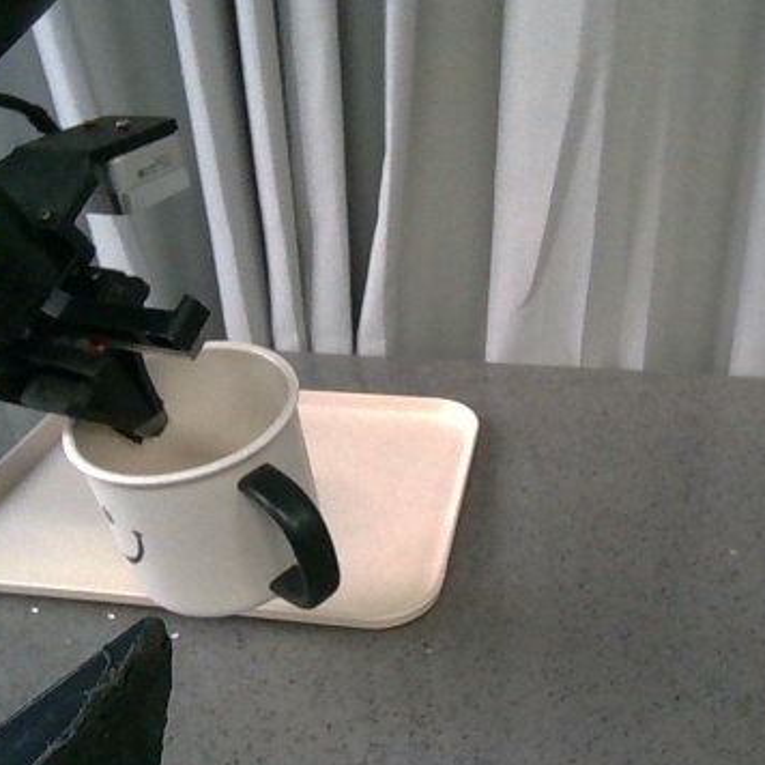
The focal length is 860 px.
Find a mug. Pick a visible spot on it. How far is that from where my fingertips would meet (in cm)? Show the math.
Where the fingertips would meet: pixel (523, 647), depth ≈ 10.0 cm
Mug: pixel (209, 503), depth ≈ 33.0 cm
Ahead = object depth − fingertip depth = 33.0 − 10.0 = 23.0 cm
Right of the fingertips ≈ -10.3 cm
Down from the fingertips ≈ -0.4 cm
Straight-line distance = √(ahead² + right² + down²) = √(23.0² + (-10.3)² + (-0.4)²) = 25.2 cm
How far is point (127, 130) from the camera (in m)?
0.325
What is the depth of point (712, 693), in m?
0.399
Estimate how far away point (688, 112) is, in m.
0.563
